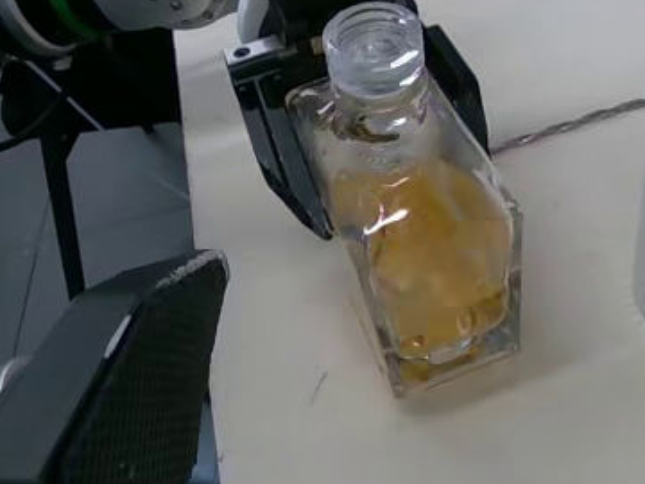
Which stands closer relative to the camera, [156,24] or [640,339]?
[640,339]

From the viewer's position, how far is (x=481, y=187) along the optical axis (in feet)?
0.706

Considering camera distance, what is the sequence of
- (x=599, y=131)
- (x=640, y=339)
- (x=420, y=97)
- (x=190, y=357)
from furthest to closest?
1. (x=599, y=131)
2. (x=640, y=339)
3. (x=420, y=97)
4. (x=190, y=357)

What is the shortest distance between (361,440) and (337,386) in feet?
0.082

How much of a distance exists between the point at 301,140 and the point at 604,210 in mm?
149

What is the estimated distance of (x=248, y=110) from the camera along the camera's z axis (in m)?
0.265

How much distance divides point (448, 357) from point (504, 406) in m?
0.029

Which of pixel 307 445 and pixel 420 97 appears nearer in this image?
pixel 420 97

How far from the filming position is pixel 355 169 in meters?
0.216

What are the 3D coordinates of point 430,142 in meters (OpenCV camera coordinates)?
(0.033, -0.031, 0.214)

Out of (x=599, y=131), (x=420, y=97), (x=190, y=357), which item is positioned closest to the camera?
(x=190, y=357)

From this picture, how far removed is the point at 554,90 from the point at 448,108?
16.9 centimetres

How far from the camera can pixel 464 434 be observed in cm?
25.4

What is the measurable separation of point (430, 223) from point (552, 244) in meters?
0.111

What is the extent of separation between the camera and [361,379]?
10.95 inches

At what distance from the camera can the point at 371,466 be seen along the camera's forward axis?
253mm

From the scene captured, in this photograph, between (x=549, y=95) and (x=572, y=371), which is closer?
(x=572, y=371)

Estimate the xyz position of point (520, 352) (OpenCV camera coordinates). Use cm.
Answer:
(7.8, 4.3, 27.1)

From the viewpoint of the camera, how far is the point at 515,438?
9.77 inches

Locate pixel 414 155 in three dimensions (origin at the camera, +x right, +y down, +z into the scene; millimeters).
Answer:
(28, -26, 212)

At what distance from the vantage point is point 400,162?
21.2 cm

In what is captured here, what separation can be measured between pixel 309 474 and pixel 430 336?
68 millimetres

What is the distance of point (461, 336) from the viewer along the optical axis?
24.4 cm
